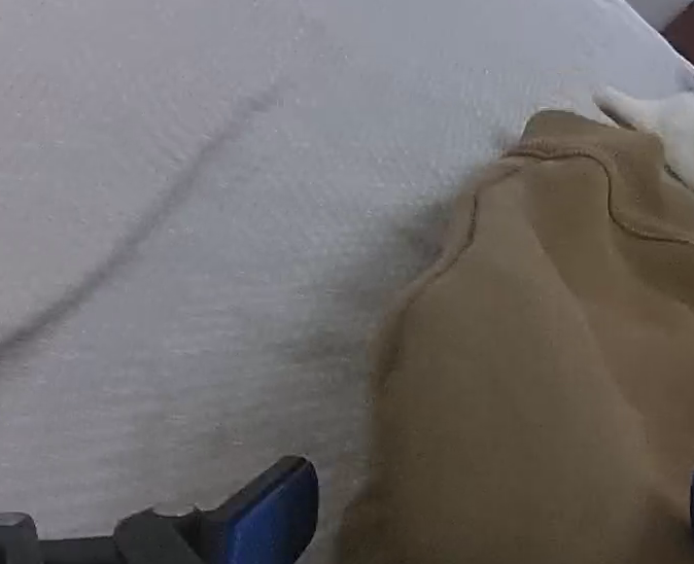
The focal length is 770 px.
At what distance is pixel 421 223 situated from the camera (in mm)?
337

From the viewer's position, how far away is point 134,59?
0.292m

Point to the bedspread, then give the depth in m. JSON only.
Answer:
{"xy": [44, 57], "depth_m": 0.266}

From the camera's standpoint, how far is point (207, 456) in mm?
216

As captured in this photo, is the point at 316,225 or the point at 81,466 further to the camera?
the point at 316,225

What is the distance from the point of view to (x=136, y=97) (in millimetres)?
281

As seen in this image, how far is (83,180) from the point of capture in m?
0.246

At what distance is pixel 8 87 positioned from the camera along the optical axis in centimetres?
24.8

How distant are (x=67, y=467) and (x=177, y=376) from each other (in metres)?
0.048

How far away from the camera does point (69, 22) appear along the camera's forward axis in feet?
0.926

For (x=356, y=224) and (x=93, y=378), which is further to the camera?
(x=356, y=224)

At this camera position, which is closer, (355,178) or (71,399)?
(71,399)

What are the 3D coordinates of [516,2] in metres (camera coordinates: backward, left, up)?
(-0.558, -0.125, 0.218)

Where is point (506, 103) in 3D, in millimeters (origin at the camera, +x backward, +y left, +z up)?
(-453, -95, 110)

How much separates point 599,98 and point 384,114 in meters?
0.232

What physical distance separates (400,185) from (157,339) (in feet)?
0.505

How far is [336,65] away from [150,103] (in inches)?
4.66

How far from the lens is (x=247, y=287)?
0.856 feet
